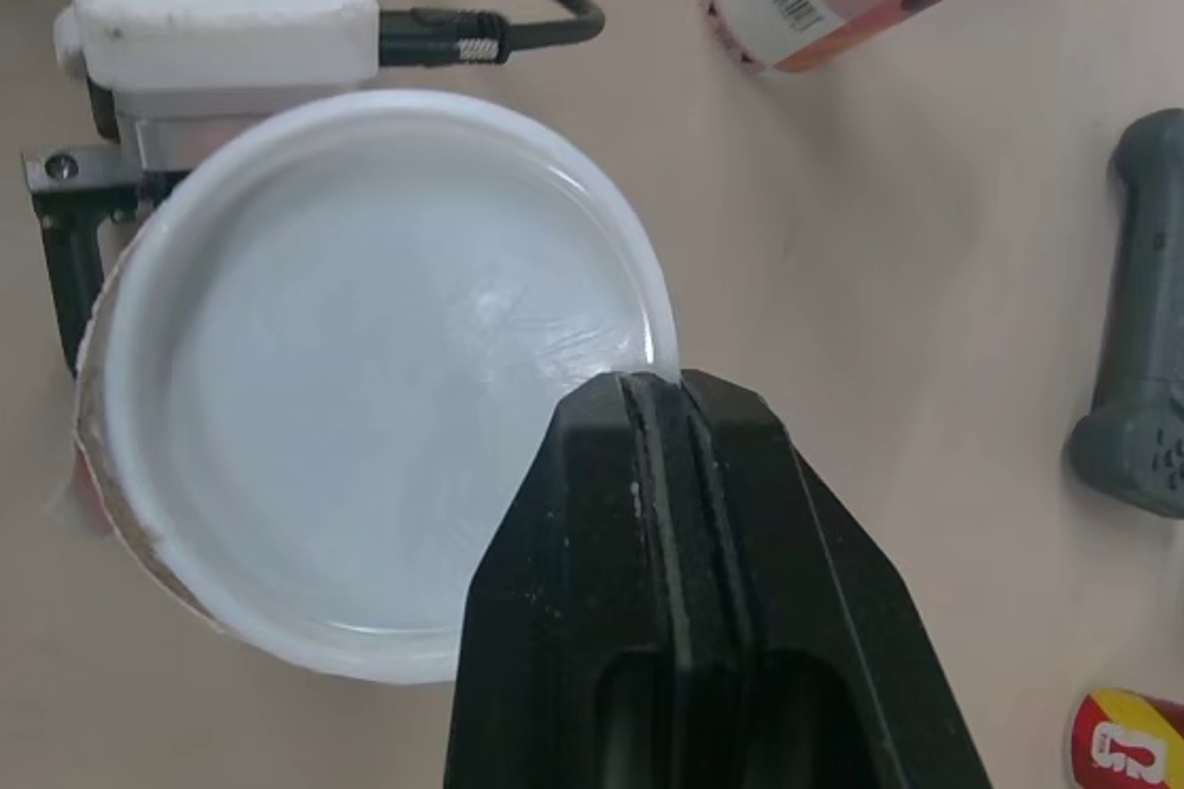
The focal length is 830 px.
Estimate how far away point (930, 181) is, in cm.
38.1
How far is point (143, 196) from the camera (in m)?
0.181
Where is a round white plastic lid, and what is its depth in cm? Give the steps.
Pixel: (363, 304)
Opposite edges: (194, 592), (541, 126)
Span in pixels = √((541 - 194)² + (592 - 126)²) = 581 px
True span ≈ 6.5 cm
Depth = focal length × true span / span in pixels = 830 × 6.5 / 581 = 9.3 cm
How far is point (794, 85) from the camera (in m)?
0.347
